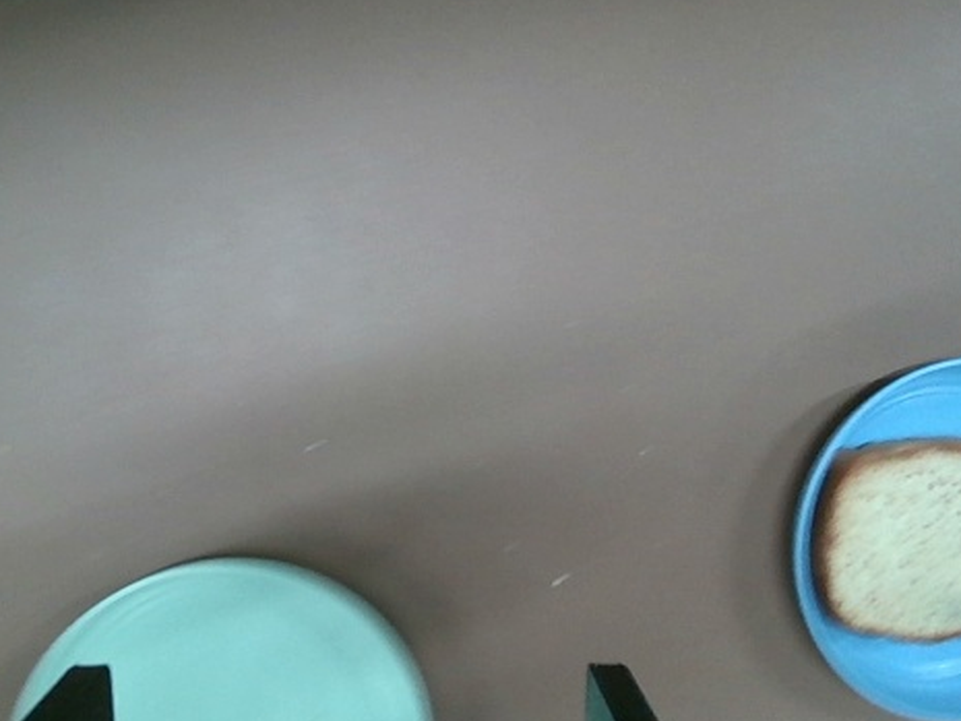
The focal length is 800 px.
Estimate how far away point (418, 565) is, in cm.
42.3
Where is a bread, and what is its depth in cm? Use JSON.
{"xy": [937, 529], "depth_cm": 42.7}
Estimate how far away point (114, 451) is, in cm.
40.3
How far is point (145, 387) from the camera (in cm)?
40.2
